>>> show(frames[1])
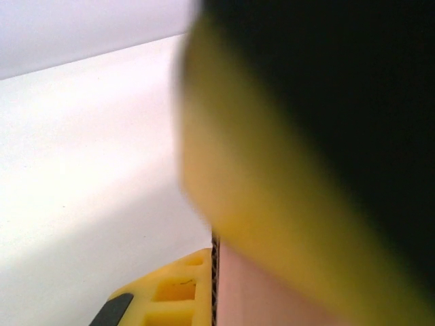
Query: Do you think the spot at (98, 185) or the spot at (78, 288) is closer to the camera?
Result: Of the spot at (78, 288) and the spot at (98, 185), the one nearer the lens is the spot at (78, 288).
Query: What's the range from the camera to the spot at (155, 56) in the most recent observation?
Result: In camera coordinates, the spot at (155, 56) in the most recent observation has a depth of 40.0 centimetres.
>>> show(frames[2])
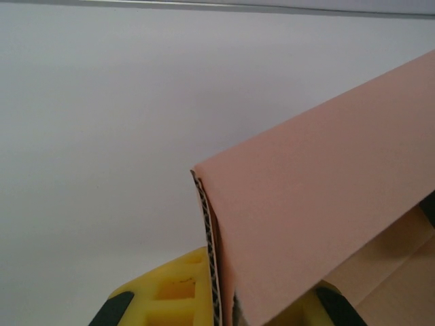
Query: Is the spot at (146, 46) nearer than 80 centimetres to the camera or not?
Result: Yes
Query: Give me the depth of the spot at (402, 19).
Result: The spot at (402, 19) sits 50.8 centimetres from the camera.
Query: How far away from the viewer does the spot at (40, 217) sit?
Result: By my estimate, the spot at (40, 217) is 23.4 centimetres from the camera.
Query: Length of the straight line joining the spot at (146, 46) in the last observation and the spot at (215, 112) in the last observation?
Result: Measured in 3D, the distance from the spot at (146, 46) in the last observation to the spot at (215, 112) in the last observation is 13.8 centimetres.
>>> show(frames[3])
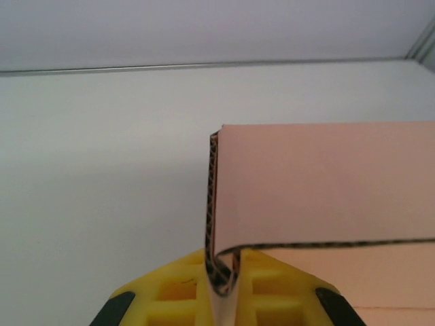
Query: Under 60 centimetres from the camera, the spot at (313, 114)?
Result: Yes
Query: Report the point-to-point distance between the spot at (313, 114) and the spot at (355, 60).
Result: The spot at (313, 114) and the spot at (355, 60) sit about 28.2 centimetres from each other.
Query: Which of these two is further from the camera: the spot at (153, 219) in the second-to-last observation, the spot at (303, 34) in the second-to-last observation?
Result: Between the spot at (153, 219) in the second-to-last observation and the spot at (303, 34) in the second-to-last observation, the object deeper in the scene is the spot at (303, 34) in the second-to-last observation.
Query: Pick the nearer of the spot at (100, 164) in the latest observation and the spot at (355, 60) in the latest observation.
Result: Of the spot at (100, 164) in the latest observation and the spot at (355, 60) in the latest observation, the one in front from the camera's view is the spot at (100, 164) in the latest observation.
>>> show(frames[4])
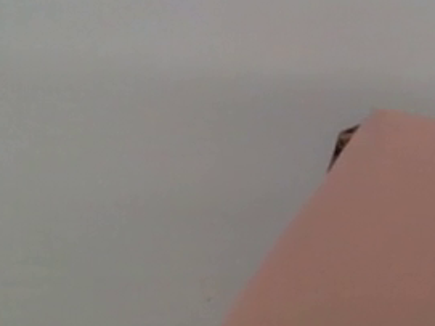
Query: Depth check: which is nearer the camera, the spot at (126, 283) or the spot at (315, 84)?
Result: Of the two, the spot at (126, 283) and the spot at (315, 84), the one nearest the camera is the spot at (126, 283).
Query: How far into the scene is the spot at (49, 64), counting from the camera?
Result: The range from the camera to the spot at (49, 64) is 29.3 centimetres.
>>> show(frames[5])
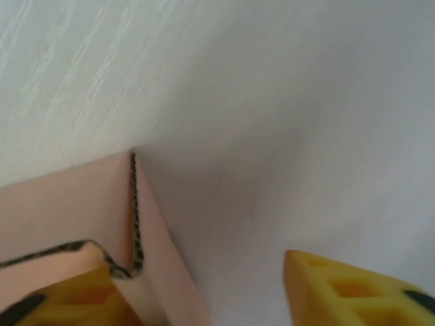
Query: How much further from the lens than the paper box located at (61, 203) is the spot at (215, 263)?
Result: The spot at (215, 263) sits deeper in the scene than the paper box located at (61, 203), by 4.8 centimetres.
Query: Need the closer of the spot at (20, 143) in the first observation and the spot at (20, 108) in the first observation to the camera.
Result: Checking the spot at (20, 143) in the first observation against the spot at (20, 108) in the first observation, the one with less depth is the spot at (20, 143) in the first observation.
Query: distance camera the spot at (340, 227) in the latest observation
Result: The depth of the spot at (340, 227) in the latest observation is 11.1 centimetres.
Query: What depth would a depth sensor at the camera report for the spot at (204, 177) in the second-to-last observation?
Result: The distance from the camera to the spot at (204, 177) in the second-to-last observation is 26.8 centimetres.
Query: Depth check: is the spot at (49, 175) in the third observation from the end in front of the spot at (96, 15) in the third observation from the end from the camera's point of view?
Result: Yes
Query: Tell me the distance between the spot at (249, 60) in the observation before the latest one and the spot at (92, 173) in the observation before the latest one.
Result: Between the spot at (249, 60) in the observation before the latest one and the spot at (92, 173) in the observation before the latest one, the distance is 9.4 centimetres.
